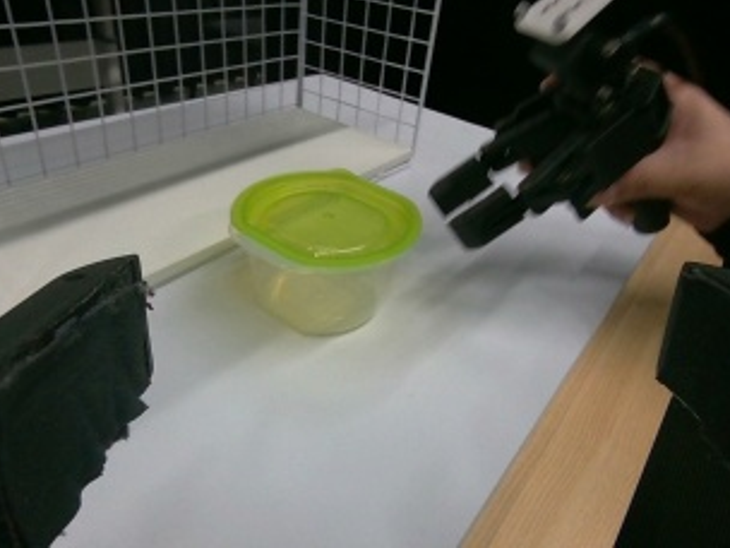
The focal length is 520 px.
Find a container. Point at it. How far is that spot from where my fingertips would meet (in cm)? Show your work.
Where the fingertips would meet: at (400, 294), depth ~ 11.4 cm
Container: at (327, 253), depth ~ 26.5 cm
Forward = object depth - fingertip depth = 26.5 - 11.4 = 15.1 cm
Right of the fingertips ~ -2.4 cm
Down from the fingertips ~ -1.1 cm
Straight-line distance = sqrt(forward**2 + right**2 + down**2) = sqrt(15.1**2 + (-2.4)**2 + (-1.1)**2) = 15.3 cm
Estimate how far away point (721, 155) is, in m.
0.303
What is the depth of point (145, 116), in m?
0.538
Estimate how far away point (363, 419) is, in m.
0.256
